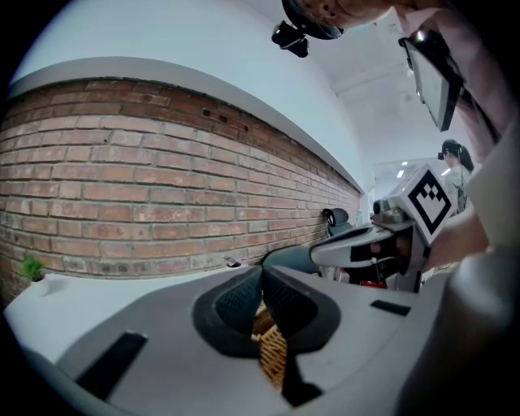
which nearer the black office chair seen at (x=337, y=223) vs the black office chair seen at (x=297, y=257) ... the black office chair seen at (x=297, y=257)
